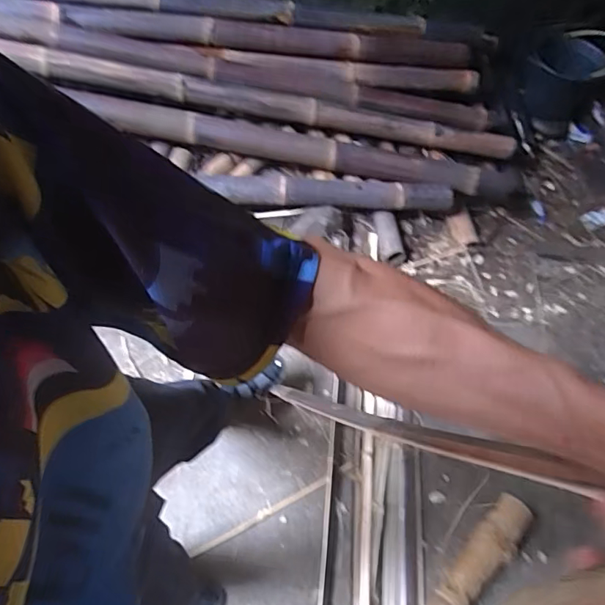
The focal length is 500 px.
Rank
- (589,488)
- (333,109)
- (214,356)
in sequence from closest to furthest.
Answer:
(214,356) → (589,488) → (333,109)

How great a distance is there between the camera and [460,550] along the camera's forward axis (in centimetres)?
112.1

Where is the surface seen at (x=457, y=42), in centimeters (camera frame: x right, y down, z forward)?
(52.7, -87.2, 175.7)

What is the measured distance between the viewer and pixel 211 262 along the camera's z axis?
0.717 feet

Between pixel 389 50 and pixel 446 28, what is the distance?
0.241 meters

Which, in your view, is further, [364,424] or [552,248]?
[552,248]

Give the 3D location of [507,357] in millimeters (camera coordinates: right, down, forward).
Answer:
(100, 28, 243)

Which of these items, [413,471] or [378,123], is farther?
[378,123]

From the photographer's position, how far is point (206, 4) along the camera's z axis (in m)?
1.592

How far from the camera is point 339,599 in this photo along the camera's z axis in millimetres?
1071

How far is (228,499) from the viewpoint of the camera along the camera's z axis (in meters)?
1.148

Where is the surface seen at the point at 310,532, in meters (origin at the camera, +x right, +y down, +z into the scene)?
(0.019, 0.544, 1.129)

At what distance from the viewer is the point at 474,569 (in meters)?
1.084

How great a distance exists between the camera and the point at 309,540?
1.117 metres

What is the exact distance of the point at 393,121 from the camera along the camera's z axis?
1.643m

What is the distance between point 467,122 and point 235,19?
81.6 centimetres

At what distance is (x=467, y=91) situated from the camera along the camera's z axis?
1.792m

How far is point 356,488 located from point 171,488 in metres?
0.443

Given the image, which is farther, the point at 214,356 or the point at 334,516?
the point at 334,516

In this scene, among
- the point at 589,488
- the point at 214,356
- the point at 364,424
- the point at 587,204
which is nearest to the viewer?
the point at 214,356

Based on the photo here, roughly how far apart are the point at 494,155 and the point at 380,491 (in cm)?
114.1

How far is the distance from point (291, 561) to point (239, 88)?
1.323 meters

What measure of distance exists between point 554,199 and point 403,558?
4.242 ft
